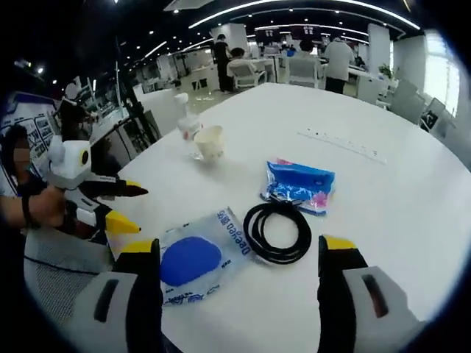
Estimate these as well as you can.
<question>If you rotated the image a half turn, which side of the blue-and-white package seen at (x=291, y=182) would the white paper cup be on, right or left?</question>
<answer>right</answer>
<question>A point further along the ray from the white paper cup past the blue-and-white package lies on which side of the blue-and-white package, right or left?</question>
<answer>right</answer>
